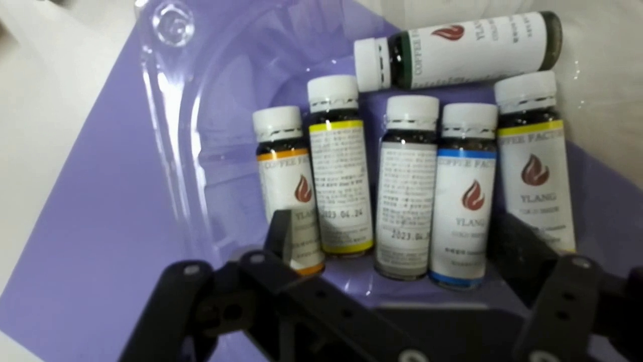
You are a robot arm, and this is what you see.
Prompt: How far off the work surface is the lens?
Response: 7.2 inches.

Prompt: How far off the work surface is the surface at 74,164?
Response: 0.0 inches.

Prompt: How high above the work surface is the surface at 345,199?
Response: 0.9 inches.

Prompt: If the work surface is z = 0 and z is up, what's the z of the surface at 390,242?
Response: 0.9 inches.

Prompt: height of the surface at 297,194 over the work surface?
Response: 0.9 inches.

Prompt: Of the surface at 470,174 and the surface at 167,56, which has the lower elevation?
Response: The surface at 167,56.

